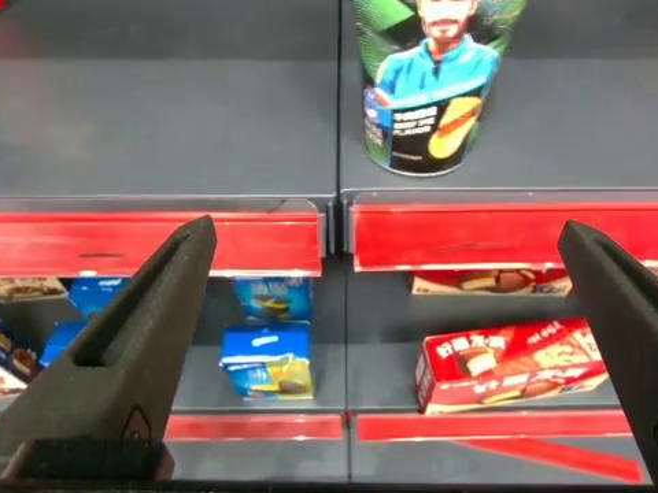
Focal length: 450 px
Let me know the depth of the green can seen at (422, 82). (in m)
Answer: 0.208
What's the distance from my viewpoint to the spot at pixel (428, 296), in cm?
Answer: 66.2
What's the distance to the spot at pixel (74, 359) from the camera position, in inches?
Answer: 3.1
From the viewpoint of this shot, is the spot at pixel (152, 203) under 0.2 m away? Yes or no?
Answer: No
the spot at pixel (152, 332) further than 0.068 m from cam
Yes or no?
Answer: Yes
